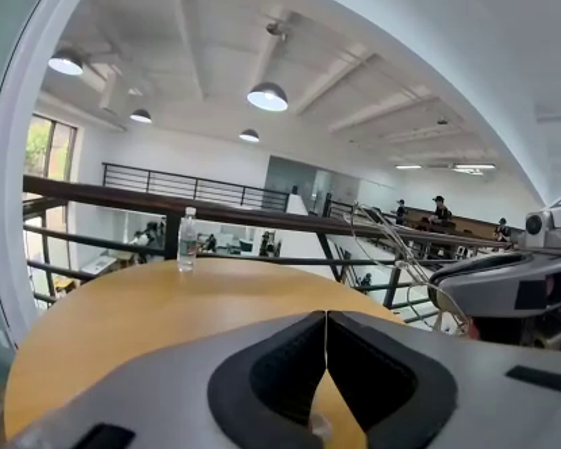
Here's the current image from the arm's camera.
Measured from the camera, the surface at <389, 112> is 5.0 meters away.
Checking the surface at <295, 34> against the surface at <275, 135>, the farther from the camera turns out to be the surface at <275, 135>.
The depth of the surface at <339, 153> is 8.4 meters.
